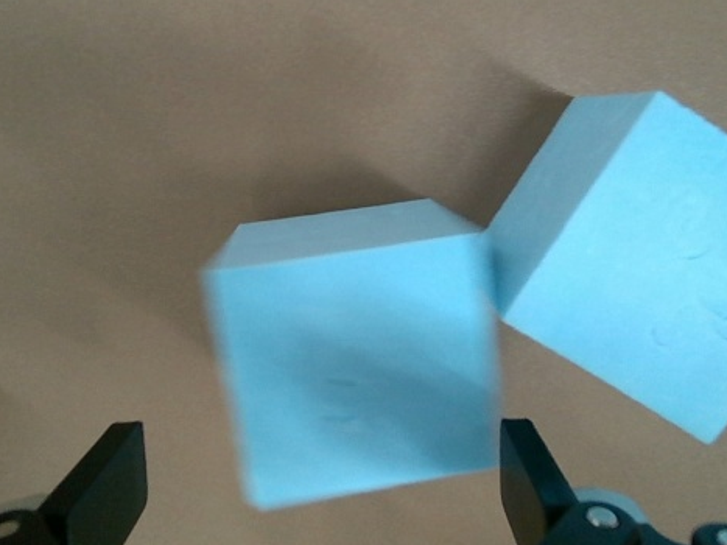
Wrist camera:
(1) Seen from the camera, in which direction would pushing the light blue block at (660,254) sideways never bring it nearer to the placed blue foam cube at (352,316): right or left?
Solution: Right
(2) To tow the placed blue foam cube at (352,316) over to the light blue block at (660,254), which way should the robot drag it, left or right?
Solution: Right
